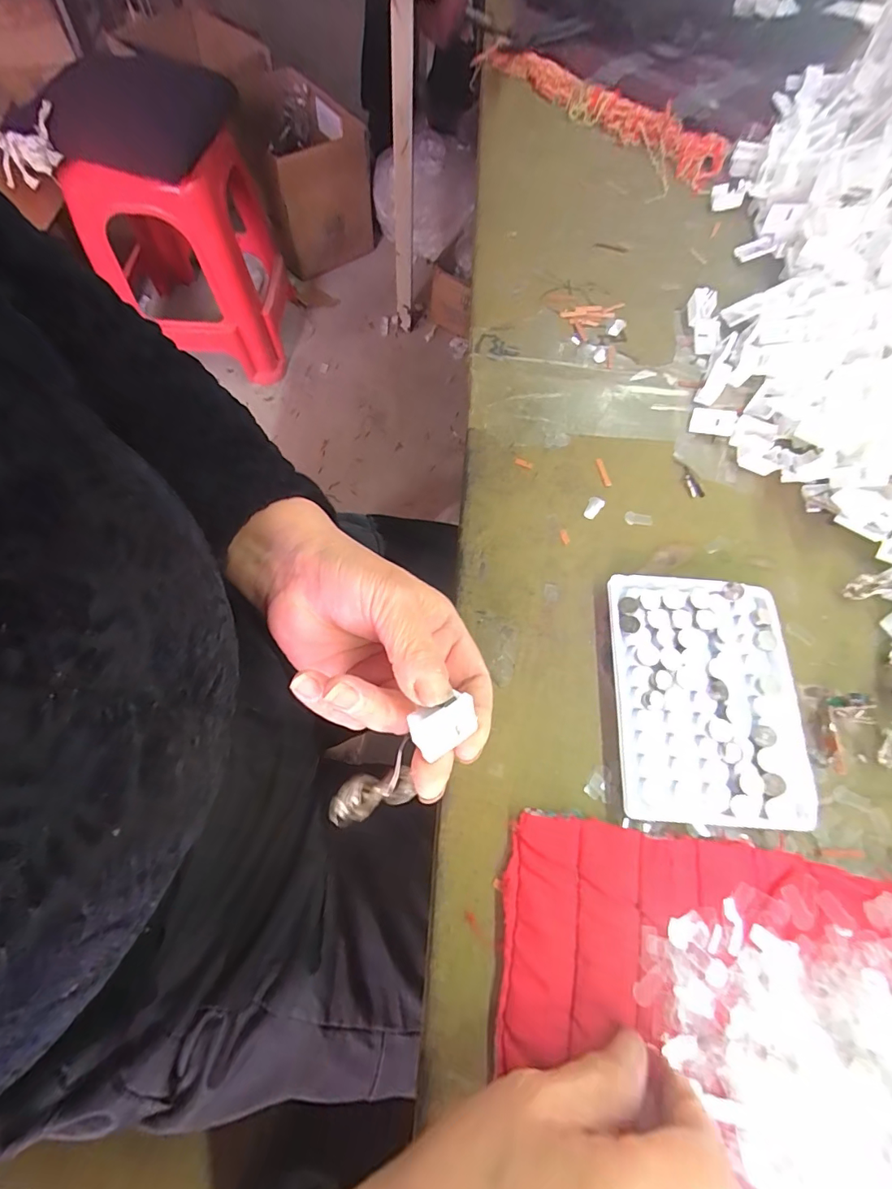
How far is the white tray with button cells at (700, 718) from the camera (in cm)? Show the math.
Edges: (712, 579), (712, 827)
True size ≈ 13.3 cm
Size in the image = 827 − 579 = 248 px
Focal length ≈ 480 px
Depth = focal length × true size / size in the image = 480 × 13.3 / 248 = 25.7 cm
